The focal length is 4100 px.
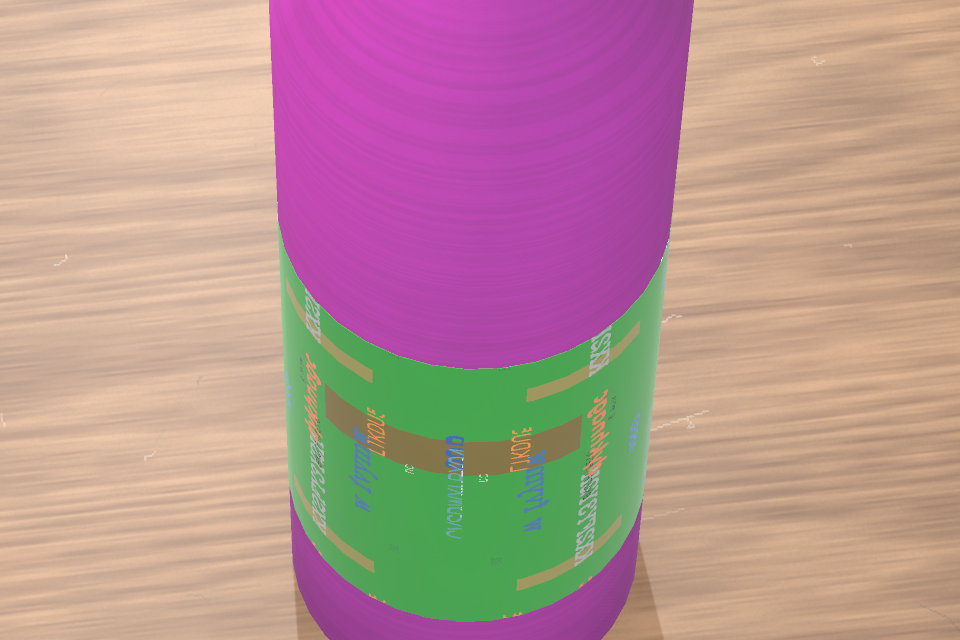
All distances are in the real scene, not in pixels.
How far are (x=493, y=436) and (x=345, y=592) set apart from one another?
0.100 meters

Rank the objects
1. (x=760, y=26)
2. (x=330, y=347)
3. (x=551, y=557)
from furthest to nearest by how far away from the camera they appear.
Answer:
(x=760, y=26) > (x=551, y=557) > (x=330, y=347)

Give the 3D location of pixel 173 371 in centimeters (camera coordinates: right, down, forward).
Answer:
(-8.0, 1.3, 106.8)

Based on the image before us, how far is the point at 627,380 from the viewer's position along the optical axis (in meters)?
0.925

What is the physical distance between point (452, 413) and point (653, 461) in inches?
6.35

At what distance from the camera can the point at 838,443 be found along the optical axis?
3.477ft

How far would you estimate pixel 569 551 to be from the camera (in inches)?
38.20

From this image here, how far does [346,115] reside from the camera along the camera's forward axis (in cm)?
82.6

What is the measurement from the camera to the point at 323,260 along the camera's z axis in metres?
0.879

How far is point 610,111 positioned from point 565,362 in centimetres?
8.6

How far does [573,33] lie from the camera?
0.813m

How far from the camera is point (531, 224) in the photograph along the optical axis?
0.843 metres

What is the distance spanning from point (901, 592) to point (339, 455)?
17.2 cm

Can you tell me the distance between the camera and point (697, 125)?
111.3 cm

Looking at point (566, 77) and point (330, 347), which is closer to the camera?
point (566, 77)

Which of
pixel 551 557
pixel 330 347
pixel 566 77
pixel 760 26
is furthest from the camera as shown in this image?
pixel 760 26

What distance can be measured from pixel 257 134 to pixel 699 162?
12.0 centimetres

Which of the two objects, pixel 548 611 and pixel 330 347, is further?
pixel 548 611

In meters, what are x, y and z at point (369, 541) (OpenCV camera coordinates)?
(-0.026, 0.052, 0.965)

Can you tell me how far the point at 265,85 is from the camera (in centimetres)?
111.8

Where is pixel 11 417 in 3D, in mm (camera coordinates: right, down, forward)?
(-121, 25, 1060)

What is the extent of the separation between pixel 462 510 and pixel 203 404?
0.143m
